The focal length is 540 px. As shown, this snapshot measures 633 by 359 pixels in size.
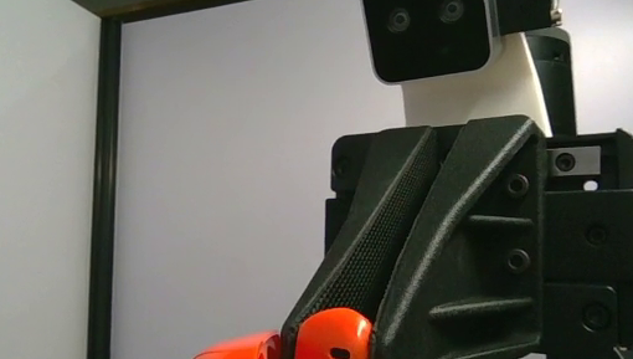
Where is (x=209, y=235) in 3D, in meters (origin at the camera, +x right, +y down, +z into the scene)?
(-0.185, 0.098, 0.944)

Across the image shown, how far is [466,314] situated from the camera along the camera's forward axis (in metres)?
0.119

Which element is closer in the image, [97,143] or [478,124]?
[478,124]

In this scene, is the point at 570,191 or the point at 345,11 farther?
the point at 345,11

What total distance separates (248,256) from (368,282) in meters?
0.814

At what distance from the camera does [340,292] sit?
109 mm

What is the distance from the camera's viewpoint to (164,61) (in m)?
1.034

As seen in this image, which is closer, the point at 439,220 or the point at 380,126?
the point at 439,220

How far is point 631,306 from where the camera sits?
146 mm

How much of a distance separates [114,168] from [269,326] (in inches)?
16.90

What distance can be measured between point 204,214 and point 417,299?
877mm

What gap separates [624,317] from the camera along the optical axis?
14.6 cm

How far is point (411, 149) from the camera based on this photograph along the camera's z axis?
0.469 ft

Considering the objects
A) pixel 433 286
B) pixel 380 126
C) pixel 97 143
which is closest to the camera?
pixel 433 286

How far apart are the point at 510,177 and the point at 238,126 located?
0.833 meters

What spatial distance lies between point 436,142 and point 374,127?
2.348 ft

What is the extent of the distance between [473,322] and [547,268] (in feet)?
0.130

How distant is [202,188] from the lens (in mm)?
962

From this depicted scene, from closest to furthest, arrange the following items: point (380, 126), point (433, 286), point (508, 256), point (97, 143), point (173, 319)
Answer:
point (433, 286)
point (508, 256)
point (380, 126)
point (173, 319)
point (97, 143)

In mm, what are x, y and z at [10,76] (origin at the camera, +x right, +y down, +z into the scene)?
(-473, -159, 859)

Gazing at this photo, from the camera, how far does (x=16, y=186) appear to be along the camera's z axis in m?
0.856

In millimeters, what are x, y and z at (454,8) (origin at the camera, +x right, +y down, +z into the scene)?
(43, -53, 168)

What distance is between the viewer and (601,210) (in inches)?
5.87
